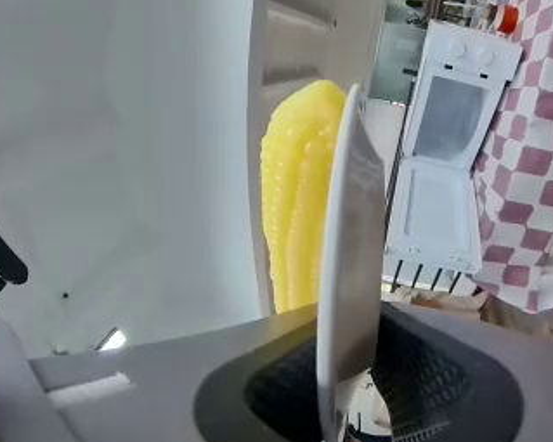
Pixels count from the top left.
Of the spot at (137, 153) and the spot at (461, 177), the lower depth value goes to the spot at (461, 177).
A straight line from the spot at (461, 177) to the spot at (170, 170) would be 8.3 feet long.
Judging by eye, the spot at (144, 61) is 6.8 feet from the camera.
The estimated depth of the spot at (205, 87) from the camera is 6.4 feet.
Judging by eye, the spot at (170, 170) is 8.5 feet from the camera.
Comparing the spot at (175, 139) with the spot at (292, 44), the object at greater depth is the spot at (292, 44).
The straight-line distance between the spot at (175, 139) and the spot at (292, 44) is 10.6 feet.
